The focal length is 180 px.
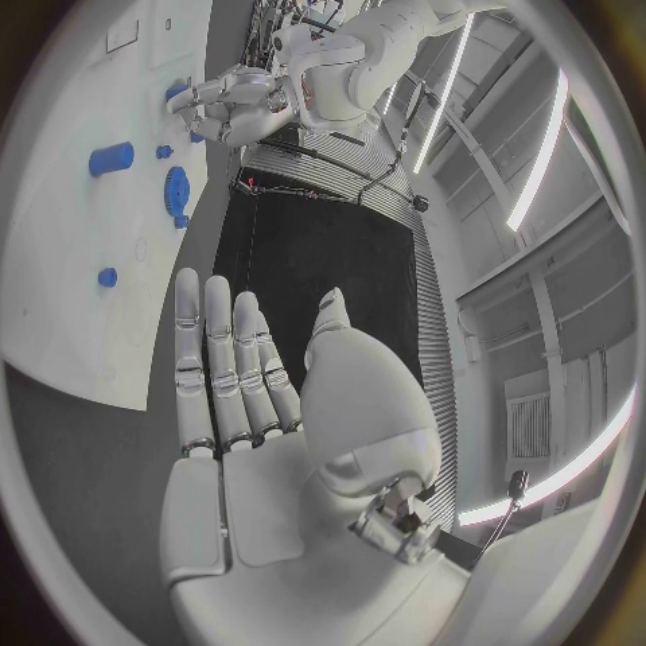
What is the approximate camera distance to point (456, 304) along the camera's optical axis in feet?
5.433

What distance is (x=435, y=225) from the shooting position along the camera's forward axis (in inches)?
73.27

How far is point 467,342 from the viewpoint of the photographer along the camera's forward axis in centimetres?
159.1

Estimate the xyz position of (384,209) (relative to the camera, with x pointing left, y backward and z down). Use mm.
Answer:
(-606, -1430, -816)

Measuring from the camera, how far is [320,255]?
1002 millimetres

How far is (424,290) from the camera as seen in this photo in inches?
56.47

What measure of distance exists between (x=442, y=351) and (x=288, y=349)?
1371 mm

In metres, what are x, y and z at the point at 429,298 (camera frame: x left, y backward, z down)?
(-1.032, -1.449, -0.184)

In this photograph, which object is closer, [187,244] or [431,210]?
[187,244]

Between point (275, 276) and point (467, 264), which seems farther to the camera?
point (467, 264)

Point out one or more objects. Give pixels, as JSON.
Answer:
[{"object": "board", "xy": [81, 242]}]

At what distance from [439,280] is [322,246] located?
54.44 inches

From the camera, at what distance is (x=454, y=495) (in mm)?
1157

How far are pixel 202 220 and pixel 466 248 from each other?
317.5 cm

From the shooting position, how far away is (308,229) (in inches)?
39.02

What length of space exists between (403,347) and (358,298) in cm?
43.6

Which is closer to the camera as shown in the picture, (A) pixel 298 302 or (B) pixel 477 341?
(A) pixel 298 302

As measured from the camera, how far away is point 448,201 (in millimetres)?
2265
